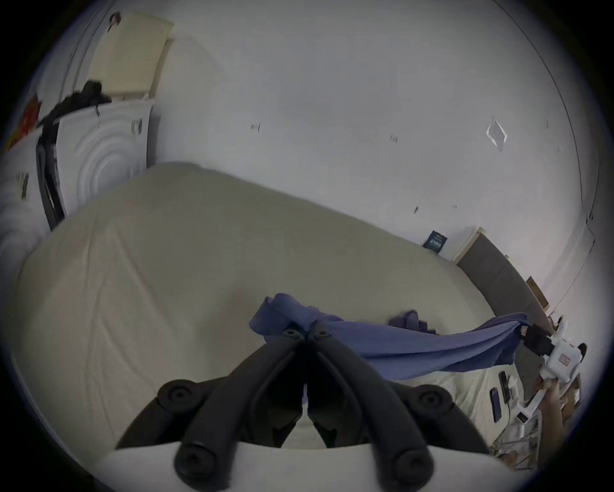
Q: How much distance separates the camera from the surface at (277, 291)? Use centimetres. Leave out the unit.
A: 36.8
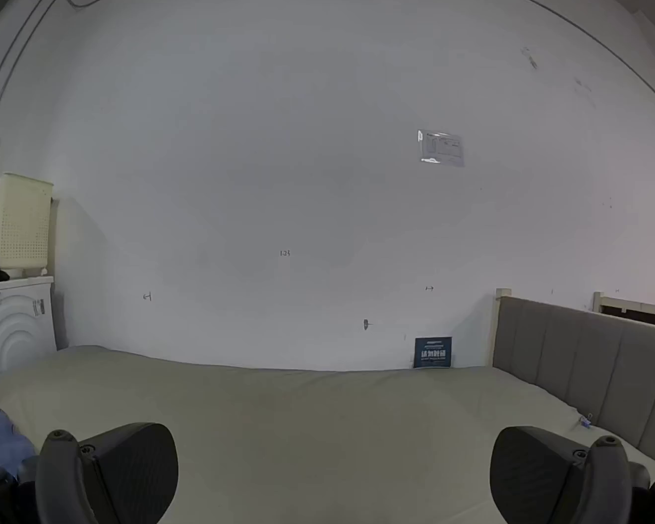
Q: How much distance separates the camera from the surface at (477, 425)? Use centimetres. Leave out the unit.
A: 57.7
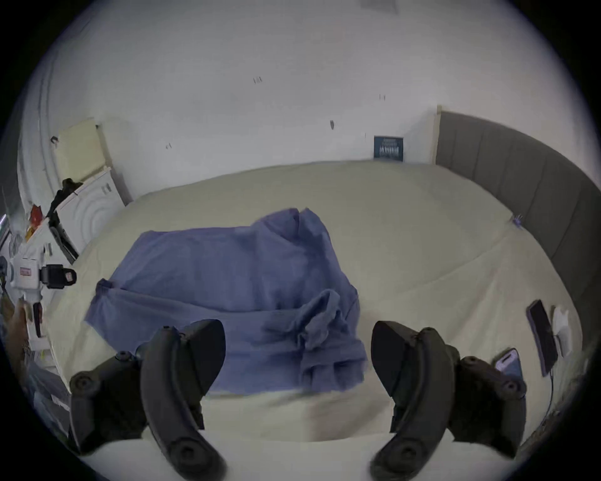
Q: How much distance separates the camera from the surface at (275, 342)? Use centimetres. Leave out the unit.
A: 18.5
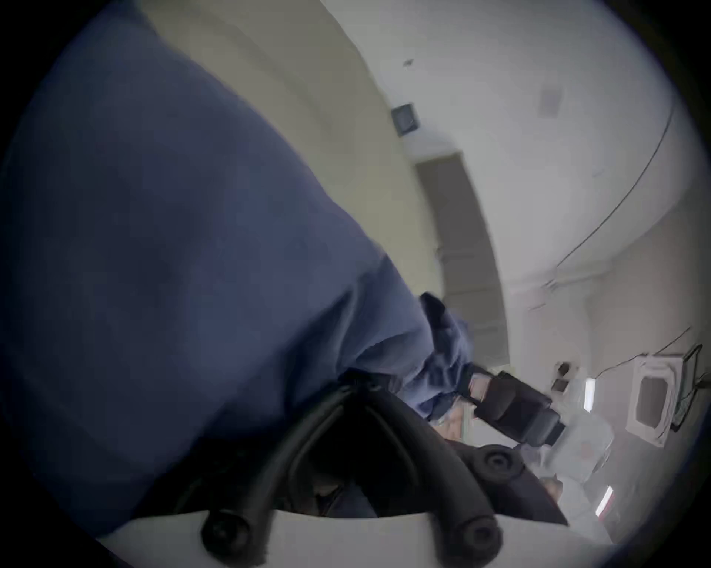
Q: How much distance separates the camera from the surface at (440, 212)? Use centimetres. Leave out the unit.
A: 98.2
